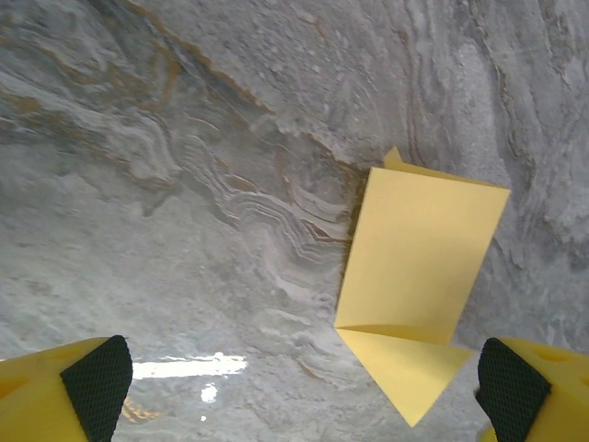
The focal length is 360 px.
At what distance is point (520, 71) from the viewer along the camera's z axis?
0.957ft

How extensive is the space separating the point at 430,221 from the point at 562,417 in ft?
0.483

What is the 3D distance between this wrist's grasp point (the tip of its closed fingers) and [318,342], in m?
0.119

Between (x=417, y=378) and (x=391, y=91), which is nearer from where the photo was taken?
(x=391, y=91)

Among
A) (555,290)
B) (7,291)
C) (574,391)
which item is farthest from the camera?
(555,290)

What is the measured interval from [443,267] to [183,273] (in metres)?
0.152

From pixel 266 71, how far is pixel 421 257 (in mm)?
135

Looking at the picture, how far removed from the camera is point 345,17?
7.17 inches

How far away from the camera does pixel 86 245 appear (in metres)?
0.131

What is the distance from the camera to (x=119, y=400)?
3.55 inches

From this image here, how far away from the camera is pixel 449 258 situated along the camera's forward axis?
218 millimetres

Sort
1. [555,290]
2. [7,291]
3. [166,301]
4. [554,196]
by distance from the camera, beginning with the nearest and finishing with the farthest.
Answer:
[7,291] → [166,301] → [554,196] → [555,290]

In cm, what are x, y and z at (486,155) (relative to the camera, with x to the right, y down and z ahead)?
(14.7, -5.2, 28.1)

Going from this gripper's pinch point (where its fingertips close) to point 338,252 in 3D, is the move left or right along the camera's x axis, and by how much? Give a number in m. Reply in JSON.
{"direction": "right", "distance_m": 0.021}

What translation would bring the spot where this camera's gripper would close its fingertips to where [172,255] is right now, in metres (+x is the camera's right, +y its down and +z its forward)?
(-0.054, -0.021, 0.057)

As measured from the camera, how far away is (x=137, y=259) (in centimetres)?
14.2

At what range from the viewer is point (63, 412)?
0.070 meters

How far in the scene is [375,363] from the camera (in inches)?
8.98

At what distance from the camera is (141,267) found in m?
0.143

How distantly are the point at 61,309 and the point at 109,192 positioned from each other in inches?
1.79

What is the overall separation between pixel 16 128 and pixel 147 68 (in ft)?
0.156

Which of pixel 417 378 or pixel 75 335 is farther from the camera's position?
pixel 417 378

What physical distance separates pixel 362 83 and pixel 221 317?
14.1 cm

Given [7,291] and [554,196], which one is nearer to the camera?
[7,291]

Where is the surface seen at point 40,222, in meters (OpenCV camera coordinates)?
(-0.088, 0.000, 0.122)

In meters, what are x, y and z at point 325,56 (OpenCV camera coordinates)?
(0.013, -0.082, 0.179)

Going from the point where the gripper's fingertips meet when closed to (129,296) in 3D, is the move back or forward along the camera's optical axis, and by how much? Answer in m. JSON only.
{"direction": "forward", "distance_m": 0.049}
